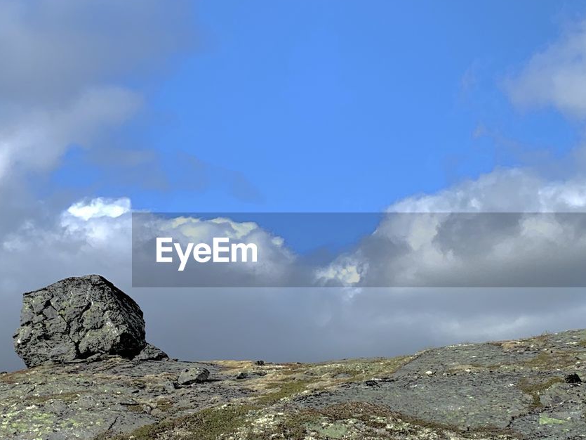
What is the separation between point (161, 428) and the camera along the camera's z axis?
38929mm

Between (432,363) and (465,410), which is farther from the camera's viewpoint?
(432,363)

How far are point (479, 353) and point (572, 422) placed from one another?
1986 cm

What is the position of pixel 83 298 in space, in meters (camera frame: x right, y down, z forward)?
(-21.19, 7.98, 67.05)

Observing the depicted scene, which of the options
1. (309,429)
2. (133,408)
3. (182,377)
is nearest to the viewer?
(309,429)

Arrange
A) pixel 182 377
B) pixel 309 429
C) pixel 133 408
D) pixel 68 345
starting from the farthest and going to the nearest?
pixel 68 345 > pixel 182 377 > pixel 133 408 > pixel 309 429

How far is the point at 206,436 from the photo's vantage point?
122 ft

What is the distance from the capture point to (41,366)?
6242cm

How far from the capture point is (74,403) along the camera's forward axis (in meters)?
42.3

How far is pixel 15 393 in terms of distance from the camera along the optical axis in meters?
47.8

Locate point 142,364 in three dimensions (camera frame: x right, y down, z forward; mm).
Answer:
(-13937, 13421, 61331)

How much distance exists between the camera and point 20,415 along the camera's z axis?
131 ft

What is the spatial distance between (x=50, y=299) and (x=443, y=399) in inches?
1653

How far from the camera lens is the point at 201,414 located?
40902 millimetres

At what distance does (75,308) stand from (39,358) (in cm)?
592

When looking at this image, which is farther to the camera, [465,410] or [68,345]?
[68,345]

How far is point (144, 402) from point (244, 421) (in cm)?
969

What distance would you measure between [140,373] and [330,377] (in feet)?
53.4

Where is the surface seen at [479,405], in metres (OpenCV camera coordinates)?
(11.46, 11.47, 41.39)

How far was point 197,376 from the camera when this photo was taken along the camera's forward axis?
53.3m

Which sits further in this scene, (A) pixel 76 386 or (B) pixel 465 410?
(A) pixel 76 386

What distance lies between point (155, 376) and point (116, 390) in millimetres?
8004

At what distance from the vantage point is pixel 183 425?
3911 cm
